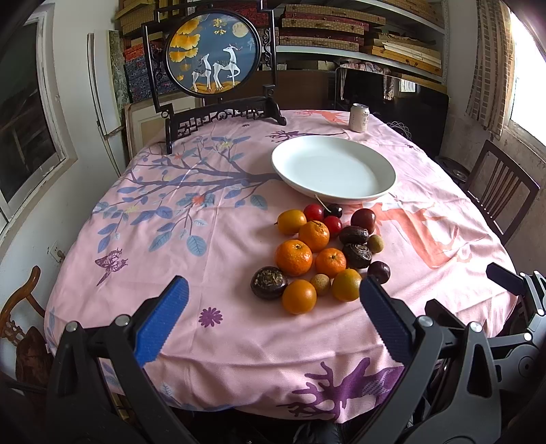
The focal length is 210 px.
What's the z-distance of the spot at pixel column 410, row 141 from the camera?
55.4 cm.
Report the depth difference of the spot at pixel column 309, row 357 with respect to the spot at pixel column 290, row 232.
-13.2 cm.
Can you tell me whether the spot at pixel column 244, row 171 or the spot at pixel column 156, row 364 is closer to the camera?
The spot at pixel column 156, row 364.
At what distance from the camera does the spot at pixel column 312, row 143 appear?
48.2 cm.
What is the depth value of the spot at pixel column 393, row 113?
117.1 cm.
